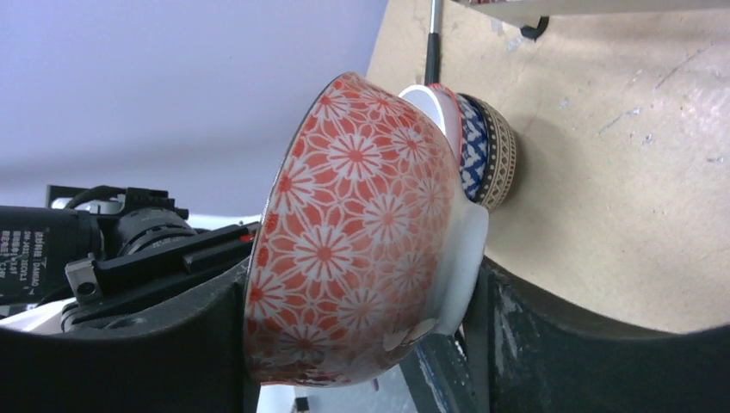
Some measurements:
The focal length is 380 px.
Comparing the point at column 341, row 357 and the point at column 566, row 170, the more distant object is the point at column 566, row 170.
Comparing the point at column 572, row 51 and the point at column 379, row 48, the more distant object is the point at column 379, row 48.
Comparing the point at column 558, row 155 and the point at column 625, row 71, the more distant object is the point at column 558, row 155.
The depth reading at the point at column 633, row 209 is 9 inches.
